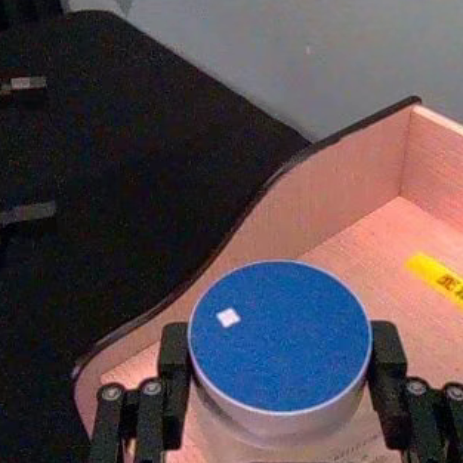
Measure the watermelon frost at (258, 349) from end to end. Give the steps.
Physical span ≈ 4.6 cm
Opposite edges: (188, 349), (372, 349)
Apparent span = 372 - 188 = 184 px
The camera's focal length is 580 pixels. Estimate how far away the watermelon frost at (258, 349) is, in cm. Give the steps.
Distance = focal length * physical span / apparent span = 580 * 4.6 / 184 = 14.5 cm
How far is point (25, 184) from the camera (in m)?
0.466
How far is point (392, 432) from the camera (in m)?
0.136
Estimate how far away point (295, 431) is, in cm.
13.8
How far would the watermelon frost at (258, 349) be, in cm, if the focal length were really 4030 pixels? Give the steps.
Distance = focal length * physical span / apparent span = 4030 * 4.6 / 184 = 100.8 cm
